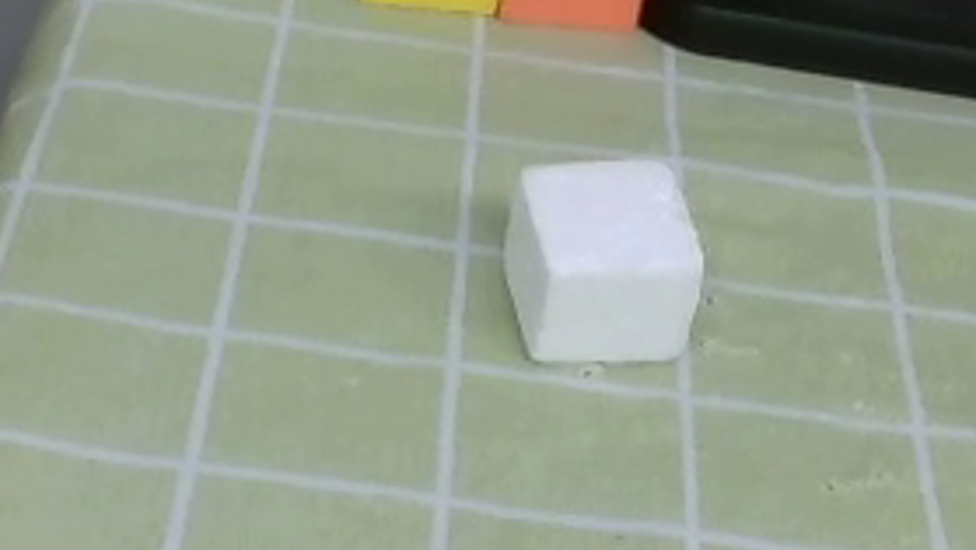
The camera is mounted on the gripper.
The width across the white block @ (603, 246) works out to 41 mm.
